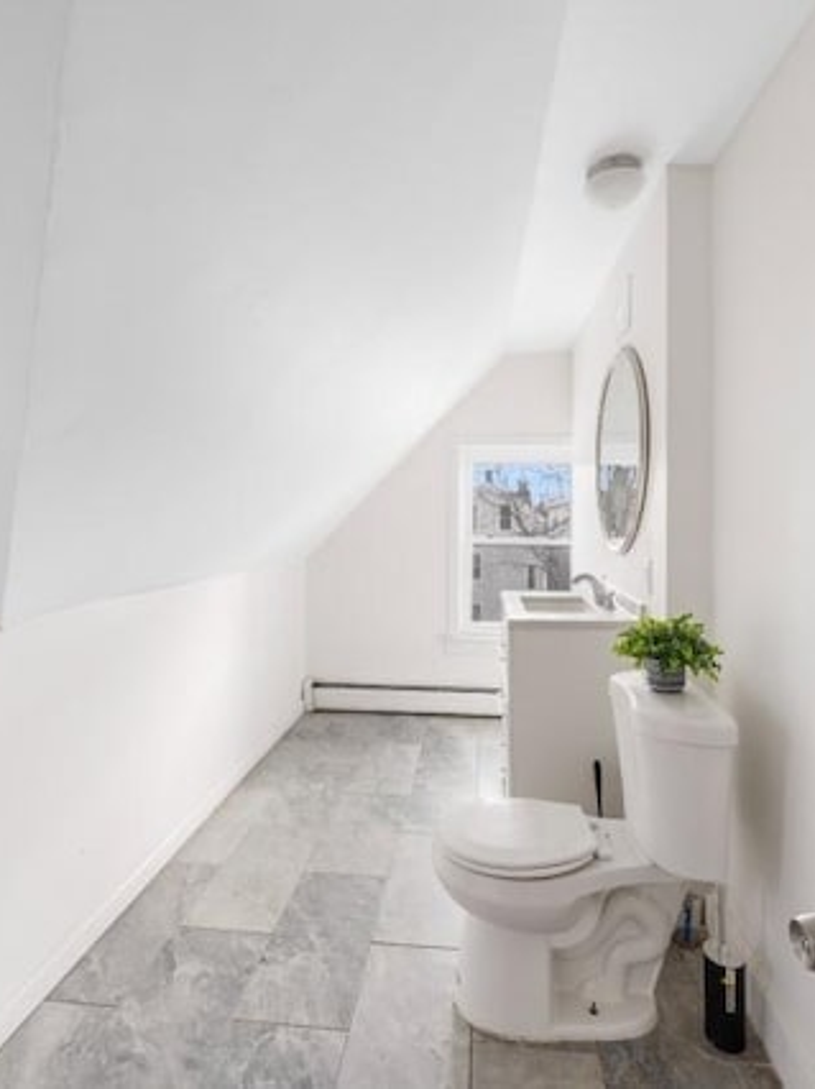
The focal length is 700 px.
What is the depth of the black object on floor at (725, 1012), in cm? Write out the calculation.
Edges: (725, 963), (725, 1055)
Physical size: about 21.0 cm
Apparent size = 1055 - 963 = 92 px
Distance from the camera = focal length * physical size / apparent size = 700 * 21.0 / 92 = 159.8 cm
